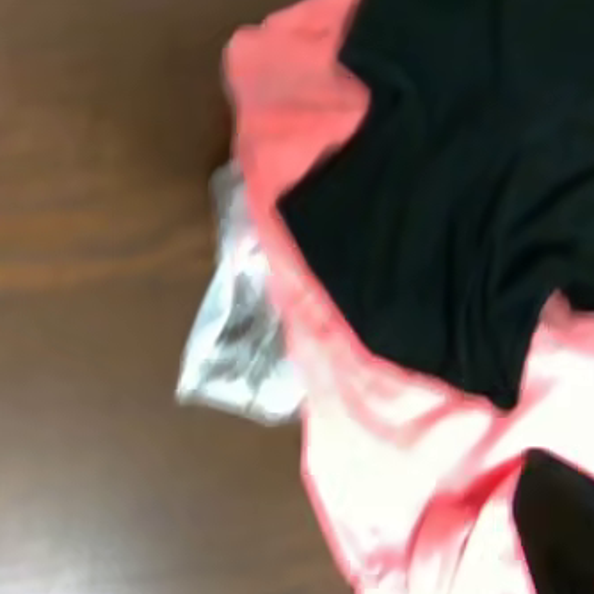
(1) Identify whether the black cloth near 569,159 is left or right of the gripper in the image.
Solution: Easy: right.
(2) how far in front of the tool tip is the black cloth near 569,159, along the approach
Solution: It's 0.247 m.
